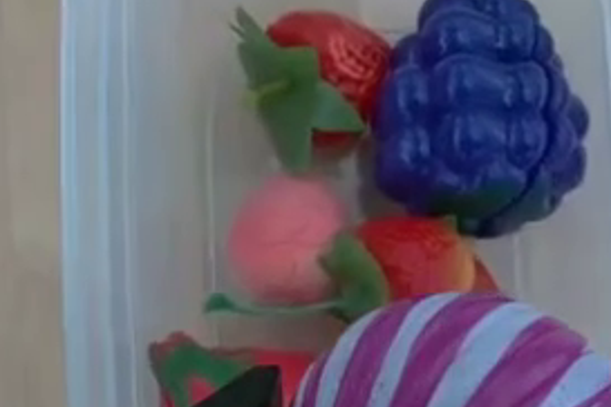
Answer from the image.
Suppose the lens faces south horizontally: is the tupperware more to the west or east of the image centre? Answer in JSON.
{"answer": "east"}

To bring the tupperware into the middle of the view after focusing on the blackberry, should I tell the operator to pan left or right? Answer in JSON.
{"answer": "left"}

